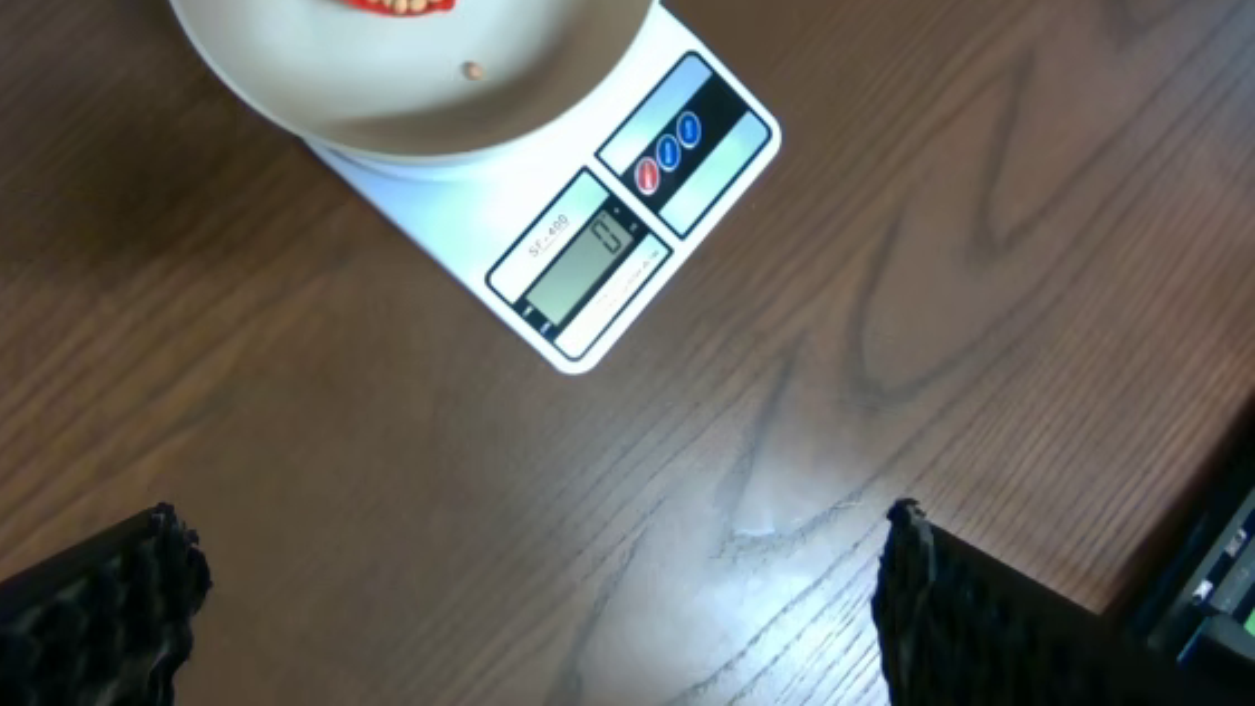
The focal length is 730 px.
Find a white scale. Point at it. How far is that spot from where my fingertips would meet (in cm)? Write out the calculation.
Where the fingertips would meet: at (536, 561), depth ≈ 9.5 cm
White scale: at (568, 229), depth ≈ 31.6 cm
Ahead = object depth − fingertip depth = 31.6 − 9.5 = 22.1 cm
Right of the fingertips ≈ 1.1 cm
Down from the fingertips ≈ -6.6 cm
Total distance = √(ahead² + right² + down²) = √(22.1² + 1.1² + (-6.6)²) = 23.1 cm
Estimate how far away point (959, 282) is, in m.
0.350
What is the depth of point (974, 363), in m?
0.348
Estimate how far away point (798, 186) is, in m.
0.346
